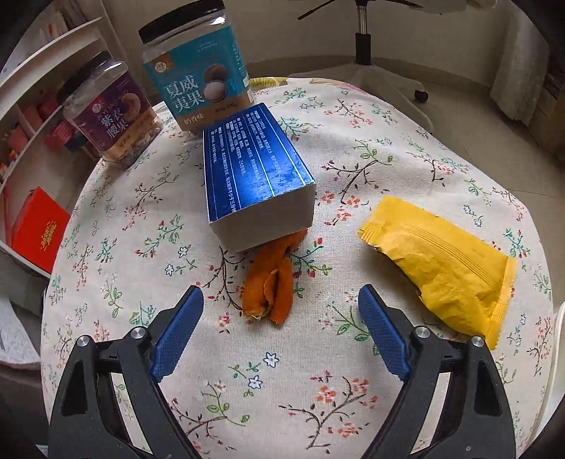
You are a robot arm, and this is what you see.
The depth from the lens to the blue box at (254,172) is 4.3 inches.
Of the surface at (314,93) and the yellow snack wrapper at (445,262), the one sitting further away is the surface at (314,93).
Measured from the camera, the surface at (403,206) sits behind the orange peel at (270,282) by 0.8 inches.
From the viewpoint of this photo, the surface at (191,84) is 6.5 inches away.
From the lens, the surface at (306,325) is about 4.7 inches away.
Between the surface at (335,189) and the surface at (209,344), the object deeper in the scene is the surface at (335,189).
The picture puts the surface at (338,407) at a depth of 3.6 inches.
